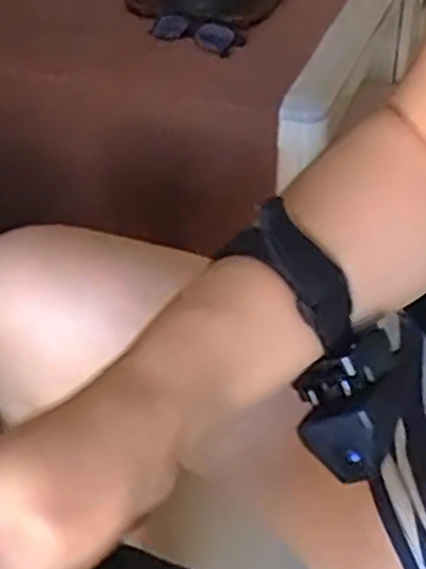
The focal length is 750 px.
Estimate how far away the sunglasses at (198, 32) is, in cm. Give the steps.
Opposite edges: (154, 21), (242, 46)
True size ≈ 11.4 cm
Size in the image = √((242 − 154)² + (46 − 21)²) = 91 px
Distance = focal length × true size / size in the image = 750 × 11.4 / 91 = 94.0 cm
